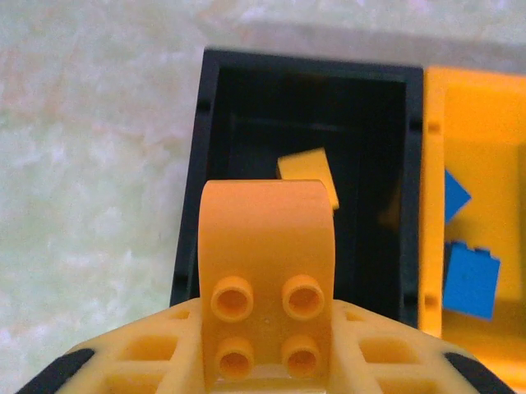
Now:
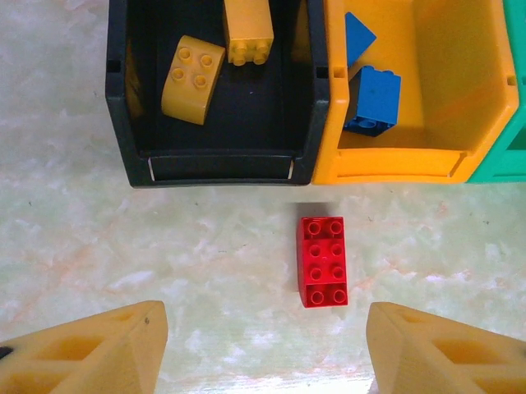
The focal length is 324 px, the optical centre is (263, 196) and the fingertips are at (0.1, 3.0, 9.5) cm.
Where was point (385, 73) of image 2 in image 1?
[479, 254]
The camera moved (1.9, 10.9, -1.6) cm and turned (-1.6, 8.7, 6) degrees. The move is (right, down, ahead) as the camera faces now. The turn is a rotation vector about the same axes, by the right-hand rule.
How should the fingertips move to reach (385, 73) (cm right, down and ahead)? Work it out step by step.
Match in image 1: (479, 254)
Lens distortion: small
Without the rotation = (479, 254) rotated by (1.6, -8.7, -6) degrees = (417, 222)
Disparity in y = 222 − 73 = 149 px
Pixels from centre = 222 − 196 = 26 px
Depth = (focal length × move down − pixels from centre × move ahead) ÷ disparity = (324 × 10.9 − 26 × (-1.6)) ÷ 149 = (3531.6 − (-41.6)) ÷ 149 = 3573.2 ÷ 149 = 24.0 cm
Right of the camera = (x − centre x) × depth ÷ focal length = (385 − 263) × 24.0 ÷ 324 = 9.0 cm
Down from the camera = (y − centre y) × depth ÷ focal length = (73 − 196) × 24.0 ÷ 324 = -9.1 cm
From the fingertips = (right, down, depth) − fingertips = (9.0, -9.1, 24.0) − (0.1, 3.0, 9.5) = (8.9, -12.1, 14.5) cm
Between the fingers? no
